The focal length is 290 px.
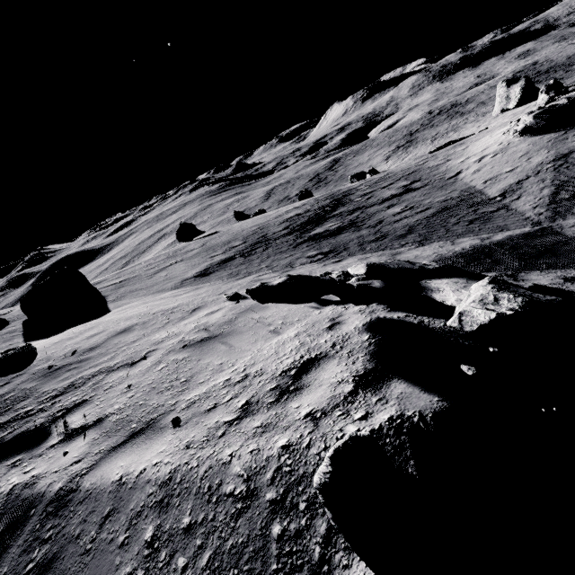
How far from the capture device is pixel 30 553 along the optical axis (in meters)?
2.60

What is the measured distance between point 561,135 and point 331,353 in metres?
20.6

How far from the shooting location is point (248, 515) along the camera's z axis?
2025 mm

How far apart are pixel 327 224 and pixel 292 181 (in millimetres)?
65879

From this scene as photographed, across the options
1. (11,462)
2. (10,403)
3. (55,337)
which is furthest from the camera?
(55,337)

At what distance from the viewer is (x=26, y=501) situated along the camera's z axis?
3.08 meters

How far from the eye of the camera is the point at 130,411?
164 inches

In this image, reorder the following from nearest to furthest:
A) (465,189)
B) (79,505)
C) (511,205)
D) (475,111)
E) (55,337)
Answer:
1. (79,505)
2. (55,337)
3. (511,205)
4. (465,189)
5. (475,111)

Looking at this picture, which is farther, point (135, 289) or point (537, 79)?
point (537, 79)

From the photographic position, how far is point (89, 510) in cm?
265

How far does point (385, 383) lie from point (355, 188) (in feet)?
77.7

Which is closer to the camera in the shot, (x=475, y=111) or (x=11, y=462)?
(x=11, y=462)

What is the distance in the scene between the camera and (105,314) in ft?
37.8

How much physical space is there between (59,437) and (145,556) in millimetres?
2825

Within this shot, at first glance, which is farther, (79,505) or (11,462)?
(11,462)

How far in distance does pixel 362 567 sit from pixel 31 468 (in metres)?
4.10

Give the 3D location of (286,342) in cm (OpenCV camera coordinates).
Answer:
(-2, 95, 497)

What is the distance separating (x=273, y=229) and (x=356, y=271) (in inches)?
594

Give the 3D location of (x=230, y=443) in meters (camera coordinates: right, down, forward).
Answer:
(-0.51, 1.40, 2.58)

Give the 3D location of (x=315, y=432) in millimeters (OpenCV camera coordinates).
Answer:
(225, 1153, 2285)

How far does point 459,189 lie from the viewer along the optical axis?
1545 centimetres

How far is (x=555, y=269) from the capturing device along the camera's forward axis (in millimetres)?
7422

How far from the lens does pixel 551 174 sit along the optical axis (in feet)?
42.1
